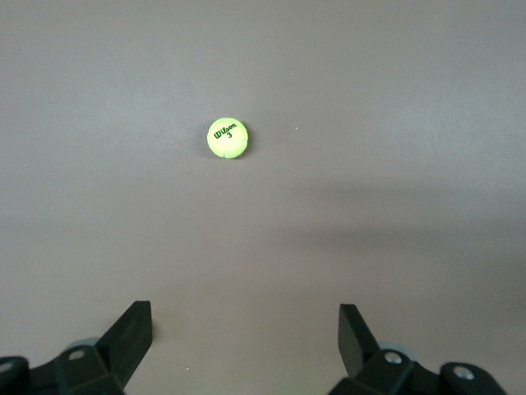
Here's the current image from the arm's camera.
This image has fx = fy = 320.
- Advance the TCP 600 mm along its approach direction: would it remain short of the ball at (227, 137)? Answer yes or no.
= no
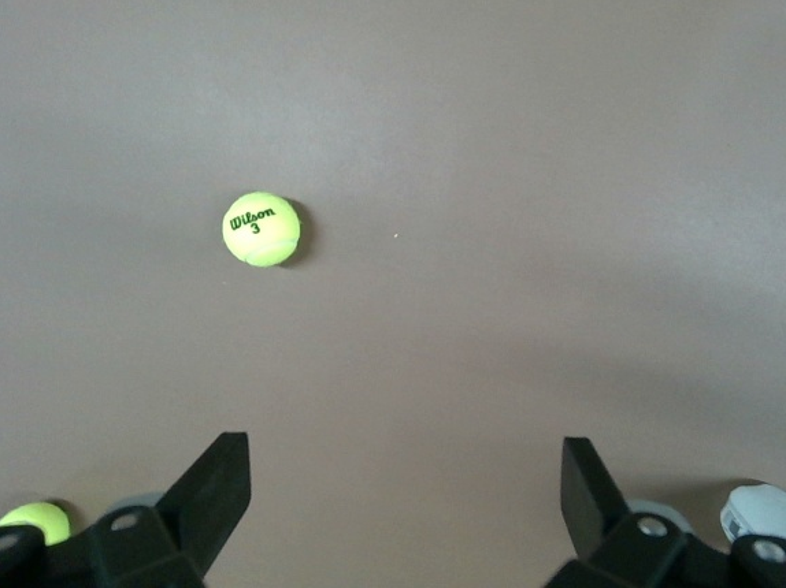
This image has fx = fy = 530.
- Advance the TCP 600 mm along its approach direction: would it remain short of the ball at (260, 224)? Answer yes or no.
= no
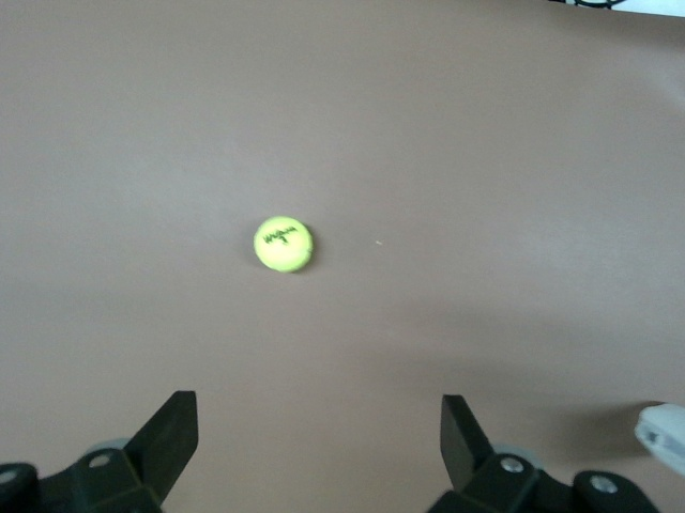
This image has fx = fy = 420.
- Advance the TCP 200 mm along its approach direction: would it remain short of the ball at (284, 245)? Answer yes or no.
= yes
